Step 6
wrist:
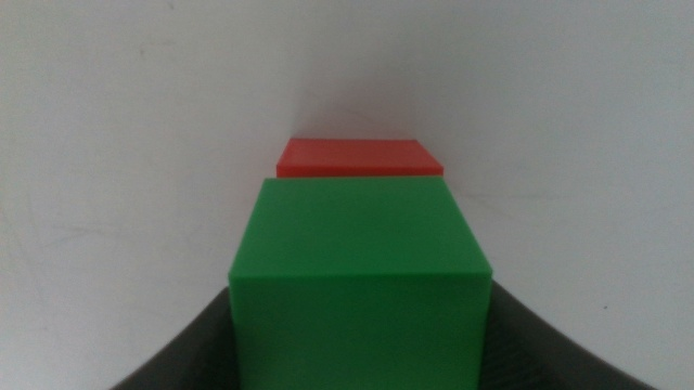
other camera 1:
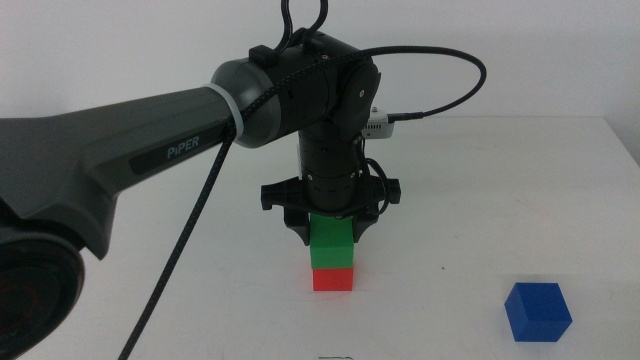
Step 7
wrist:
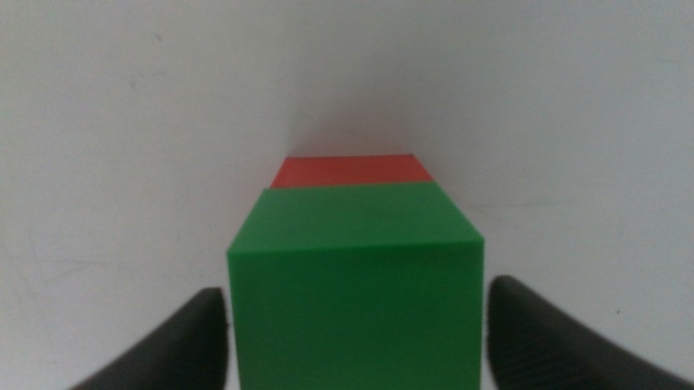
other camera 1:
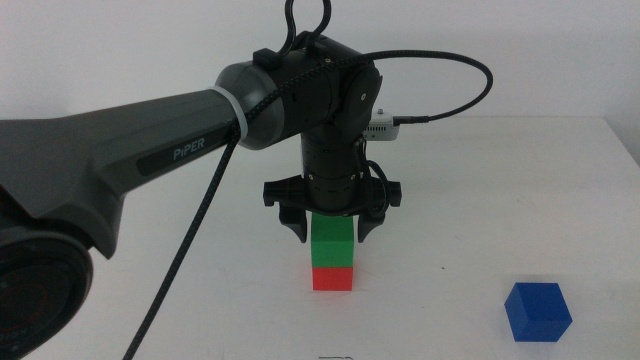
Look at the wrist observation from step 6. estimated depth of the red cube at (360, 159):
160 millimetres
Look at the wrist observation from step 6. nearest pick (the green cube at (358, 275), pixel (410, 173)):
The green cube at (358, 275)
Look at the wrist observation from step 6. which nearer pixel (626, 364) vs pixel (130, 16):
Pixel (130, 16)
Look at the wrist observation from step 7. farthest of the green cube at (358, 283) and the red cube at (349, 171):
The red cube
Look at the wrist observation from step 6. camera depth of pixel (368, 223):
114 millimetres
